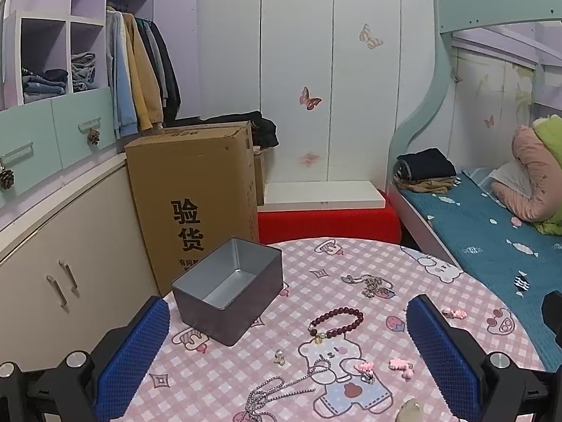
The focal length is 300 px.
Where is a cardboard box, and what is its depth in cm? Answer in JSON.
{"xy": [192, 177], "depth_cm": 97.7}
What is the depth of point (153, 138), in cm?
99.3
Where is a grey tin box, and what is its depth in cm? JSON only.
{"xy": [229, 310], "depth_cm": 32.2}
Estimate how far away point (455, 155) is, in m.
1.680
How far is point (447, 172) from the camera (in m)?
1.454
